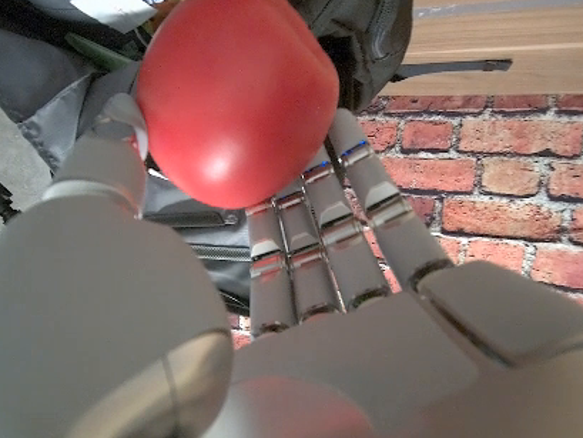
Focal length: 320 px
Comparing pixel [553, 203] with pixel [565, 9], the nearer to the camera is pixel [565, 9].
The picture puts pixel [54, 10] at a depth of 29.5 centimeters.
Between pixel [451, 243] and pixel [448, 34], the greater distance from the camera belongs to pixel [451, 243].
